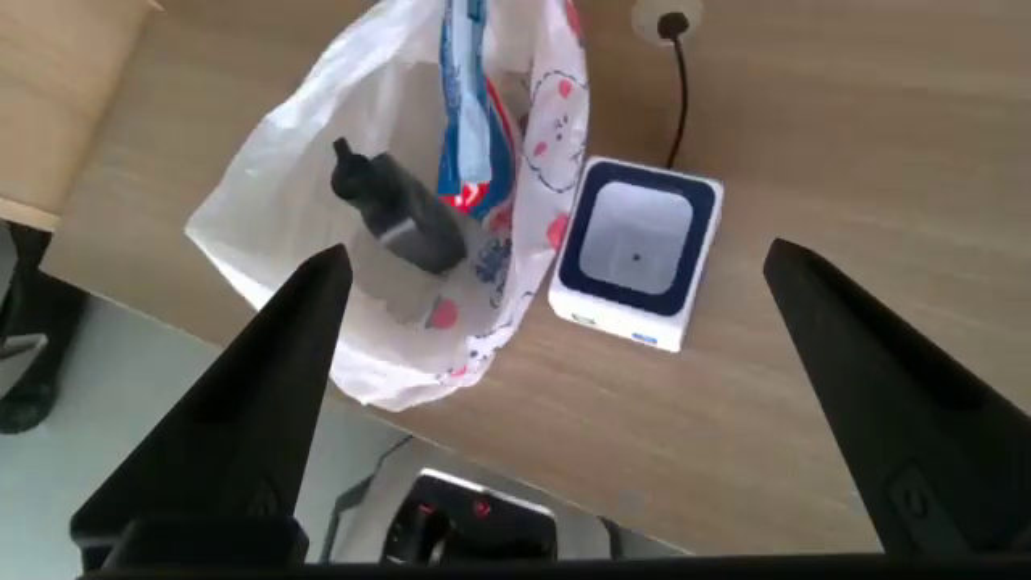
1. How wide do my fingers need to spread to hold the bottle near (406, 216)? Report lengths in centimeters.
5.0 centimeters
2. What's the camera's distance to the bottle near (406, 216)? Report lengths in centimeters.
35.2 centimeters
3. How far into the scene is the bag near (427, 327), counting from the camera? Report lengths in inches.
16.8 inches
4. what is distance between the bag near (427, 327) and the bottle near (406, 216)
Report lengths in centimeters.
11.0 centimeters
